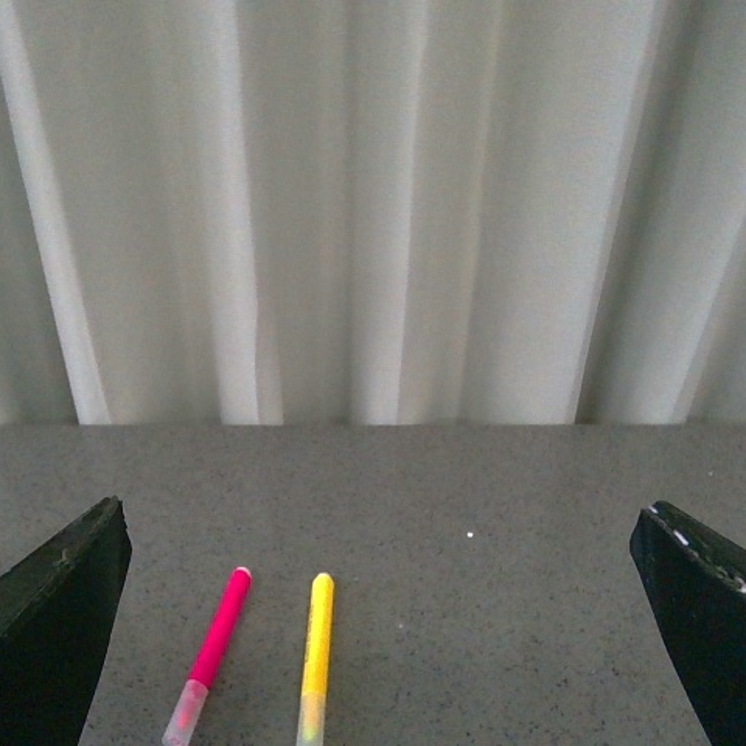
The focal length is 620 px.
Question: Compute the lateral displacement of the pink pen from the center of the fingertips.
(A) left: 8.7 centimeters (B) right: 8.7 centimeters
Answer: (A) left: 8.7 centimeters

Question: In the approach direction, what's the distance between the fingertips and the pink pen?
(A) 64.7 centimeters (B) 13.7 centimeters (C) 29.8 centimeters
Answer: (B) 13.7 centimeters

